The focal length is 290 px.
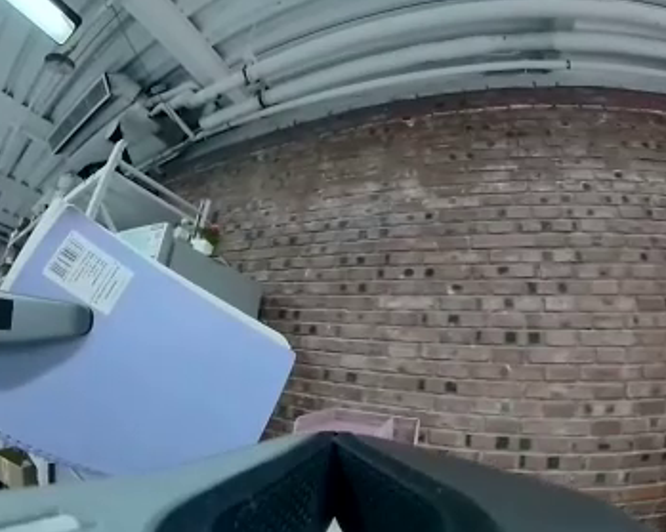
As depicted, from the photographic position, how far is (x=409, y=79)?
1.227 meters

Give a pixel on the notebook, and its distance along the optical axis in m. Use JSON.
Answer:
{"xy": [134, 346], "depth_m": 0.193}

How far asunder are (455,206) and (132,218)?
170.1cm

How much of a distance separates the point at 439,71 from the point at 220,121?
1230 millimetres

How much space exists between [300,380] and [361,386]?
0.257 m

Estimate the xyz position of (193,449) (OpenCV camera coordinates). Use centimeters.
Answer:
(-11.7, 15.0, 19.9)

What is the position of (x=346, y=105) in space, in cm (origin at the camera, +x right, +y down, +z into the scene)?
(7.5, -91.0, 154.4)

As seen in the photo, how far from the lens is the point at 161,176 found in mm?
2146

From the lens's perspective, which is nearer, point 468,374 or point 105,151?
point 468,374

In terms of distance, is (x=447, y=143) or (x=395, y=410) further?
(x=447, y=143)

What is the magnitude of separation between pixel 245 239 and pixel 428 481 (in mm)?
1513

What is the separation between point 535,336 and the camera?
0.832 meters

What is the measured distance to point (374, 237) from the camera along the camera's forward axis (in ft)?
3.915

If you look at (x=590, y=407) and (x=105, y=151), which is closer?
(x=590, y=407)

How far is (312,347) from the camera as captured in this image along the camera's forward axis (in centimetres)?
112.9

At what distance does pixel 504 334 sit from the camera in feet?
2.867

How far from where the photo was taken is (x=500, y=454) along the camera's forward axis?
2.426 feet

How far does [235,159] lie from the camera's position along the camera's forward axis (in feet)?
5.824
